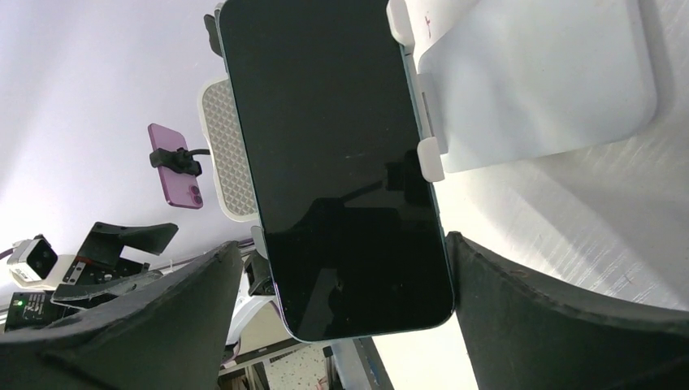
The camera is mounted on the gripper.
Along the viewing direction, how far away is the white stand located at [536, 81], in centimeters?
12.5 cm

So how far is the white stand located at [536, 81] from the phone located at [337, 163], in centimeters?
7.8 cm

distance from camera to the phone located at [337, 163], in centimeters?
13.7 cm

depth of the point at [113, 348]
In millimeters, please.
65 mm

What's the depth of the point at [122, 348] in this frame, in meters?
0.068 m

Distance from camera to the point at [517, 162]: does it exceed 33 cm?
No

